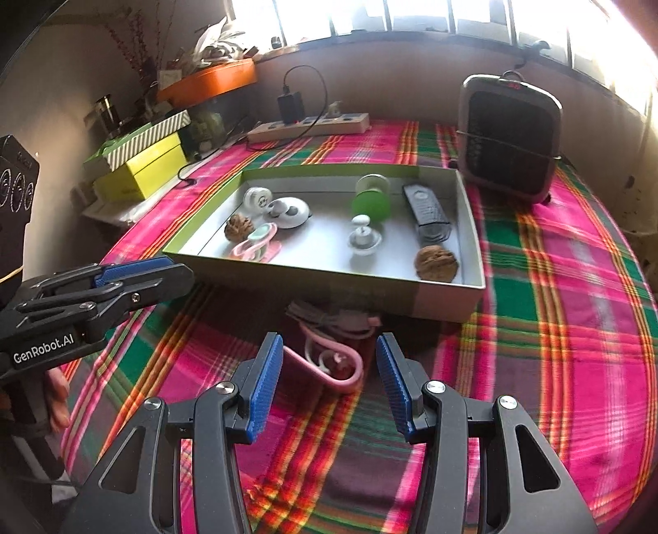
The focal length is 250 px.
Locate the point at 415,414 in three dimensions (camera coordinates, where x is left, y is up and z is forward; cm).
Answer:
(-2.8, -4.4, 6.9)

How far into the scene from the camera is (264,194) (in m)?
0.24

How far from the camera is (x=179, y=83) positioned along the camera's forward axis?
0.40 m

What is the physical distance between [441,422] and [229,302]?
0.17m

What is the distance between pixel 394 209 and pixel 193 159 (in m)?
0.52

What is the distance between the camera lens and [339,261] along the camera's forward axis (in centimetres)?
19.2

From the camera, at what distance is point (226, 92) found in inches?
17.89

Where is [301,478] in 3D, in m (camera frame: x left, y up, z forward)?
(0.013, -0.102, 0.097)

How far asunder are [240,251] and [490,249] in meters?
0.20

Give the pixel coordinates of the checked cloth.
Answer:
[555, 329]

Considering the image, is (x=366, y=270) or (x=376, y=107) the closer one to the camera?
(x=366, y=270)

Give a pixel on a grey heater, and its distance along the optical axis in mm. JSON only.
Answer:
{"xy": [510, 138], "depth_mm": 171}

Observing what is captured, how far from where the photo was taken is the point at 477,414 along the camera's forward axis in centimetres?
6.5

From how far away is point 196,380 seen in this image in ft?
0.47

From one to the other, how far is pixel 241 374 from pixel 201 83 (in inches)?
24.17

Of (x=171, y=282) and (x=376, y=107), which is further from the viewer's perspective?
(x=376, y=107)

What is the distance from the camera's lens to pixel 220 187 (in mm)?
337

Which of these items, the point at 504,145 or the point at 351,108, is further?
the point at 351,108

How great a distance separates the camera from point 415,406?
70mm

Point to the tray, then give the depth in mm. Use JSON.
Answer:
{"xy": [448, 304], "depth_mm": 128}
